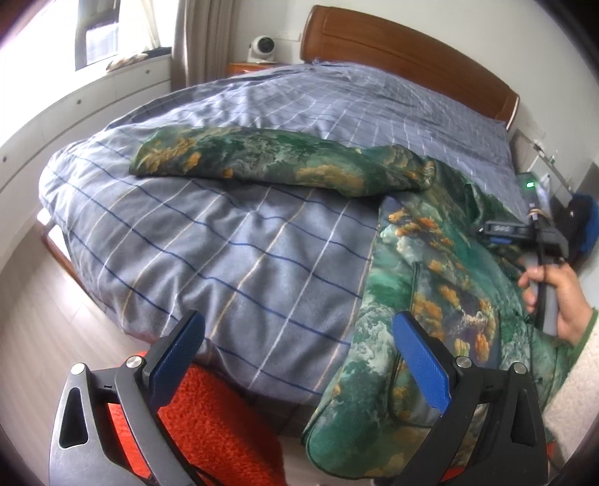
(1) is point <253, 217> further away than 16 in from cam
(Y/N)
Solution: N.
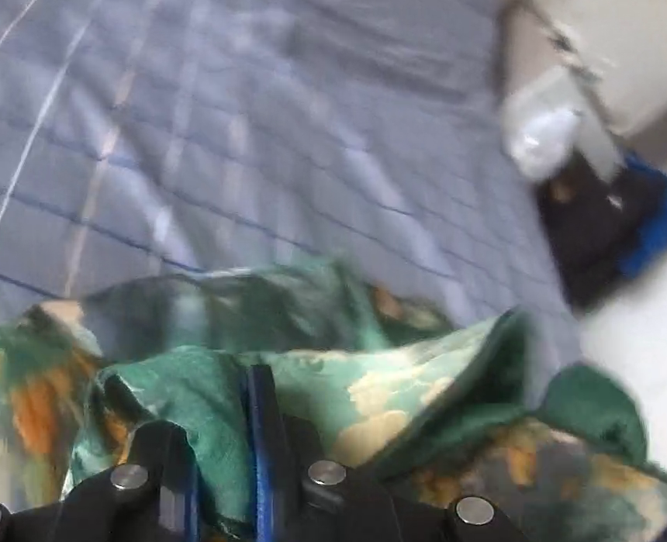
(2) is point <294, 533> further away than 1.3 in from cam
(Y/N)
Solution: Y.
